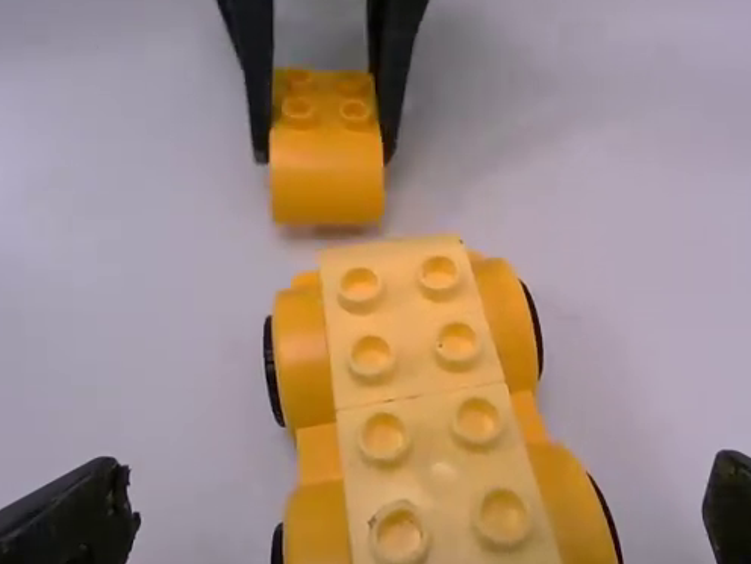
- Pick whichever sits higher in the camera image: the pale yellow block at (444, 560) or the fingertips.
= the fingertips
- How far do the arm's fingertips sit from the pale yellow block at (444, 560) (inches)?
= 0.4
